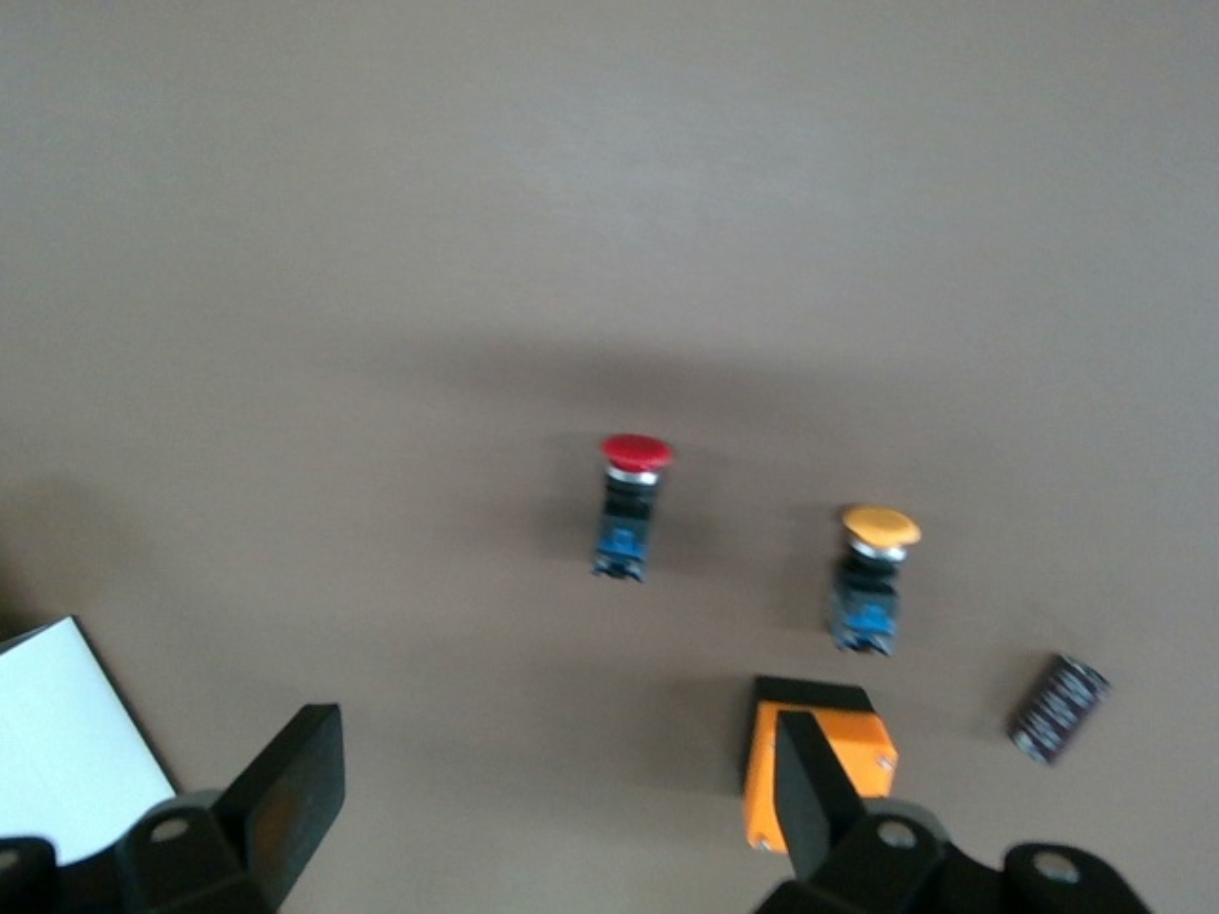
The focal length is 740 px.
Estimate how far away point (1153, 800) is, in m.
0.474
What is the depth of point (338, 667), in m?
0.486
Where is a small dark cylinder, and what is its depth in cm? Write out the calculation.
Location: (1052, 707)
Endpoints: (1023, 753), (1086, 664)
Size in pixels = √((1086 − 1023)² + (753 − 664)²) = 109 px
Physical size ≈ 6.5 cm
Depth = focal length × physical size / size in pixels = 740 × 6.5 / 109 = 44.1 cm
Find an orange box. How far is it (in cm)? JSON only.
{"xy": [867, 751], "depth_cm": 40.8}
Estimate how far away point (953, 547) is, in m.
0.438
